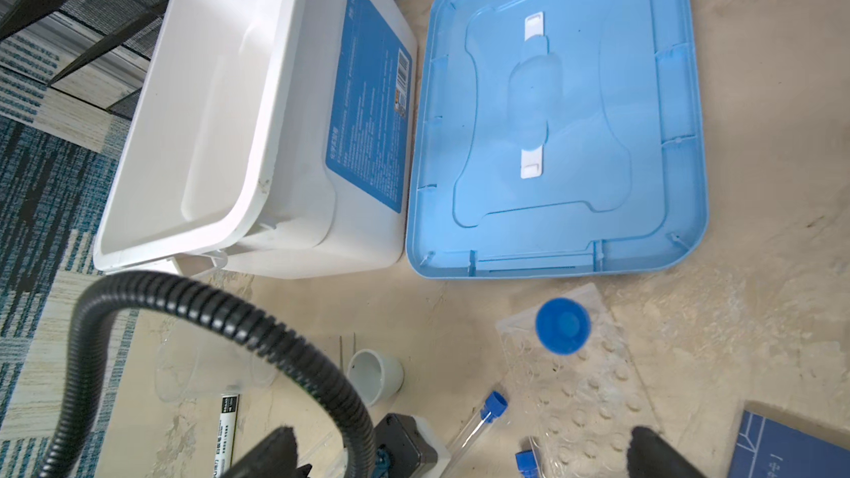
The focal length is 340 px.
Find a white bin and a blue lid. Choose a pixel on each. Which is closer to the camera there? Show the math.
White bin: pixel (233, 117), depth ~ 40.4 cm
Blue lid: pixel (557, 173), depth ~ 29.0 cm
Comparison: 29.0 < 40.4
Closer to the camera: blue lid
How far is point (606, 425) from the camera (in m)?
0.23
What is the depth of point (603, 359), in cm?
24.4
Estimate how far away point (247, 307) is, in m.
0.08
